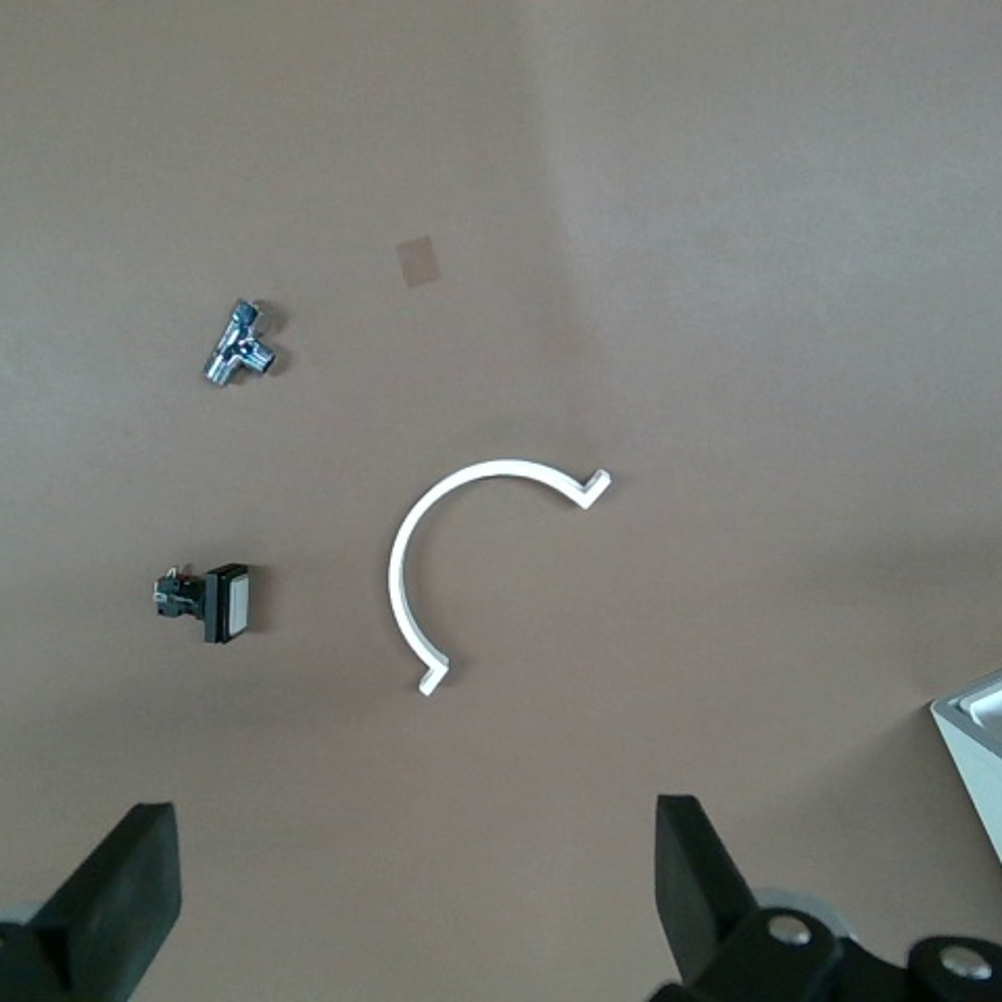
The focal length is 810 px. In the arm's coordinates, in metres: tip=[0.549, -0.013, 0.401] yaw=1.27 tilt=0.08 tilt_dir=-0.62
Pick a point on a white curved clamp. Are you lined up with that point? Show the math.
White curved clamp: at (583, 495)
Where the gripper would land: (472, 504)
Error right in the image ≈ 0.076 m
Error up in the image ≈ 0.007 m
Image right, in the arm's axes = (cos(yaw), sin(yaw)) = (cos(1.27), sin(1.27)) = (0.296, 0.955)
Image up, in the arm's axes = (-sin(yaw), cos(yaw)) = (-0.955, 0.296)
Move = error right × image right + error up × image up = 0.076 × (0.296, 0.955) + 0.007 × (-0.955, 0.296) = (0.016, 0.075) m
New position = tip + move = (0.549, -0.013) + (0.016, 0.075) = (0.565, 0.062) m
Length of the move = √(0.016² + 0.075²) = 0.077 m
Lined up (within 0.02 m)? 0.077 ≥ 0.02, so no
